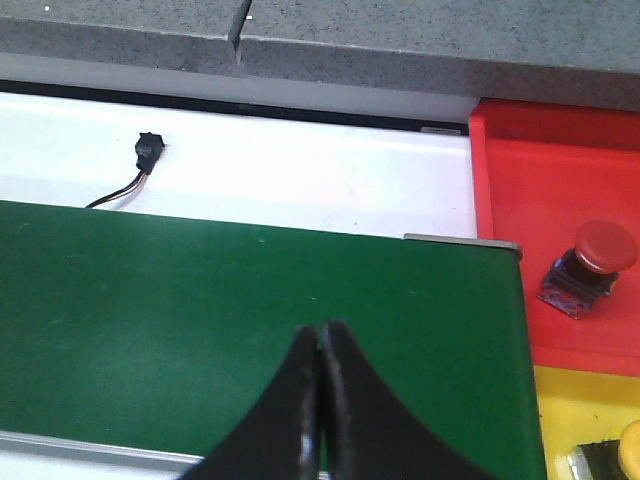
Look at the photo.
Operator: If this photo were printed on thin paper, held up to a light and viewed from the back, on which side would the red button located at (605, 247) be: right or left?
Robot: left
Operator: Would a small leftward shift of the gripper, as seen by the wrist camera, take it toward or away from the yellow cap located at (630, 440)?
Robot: away from
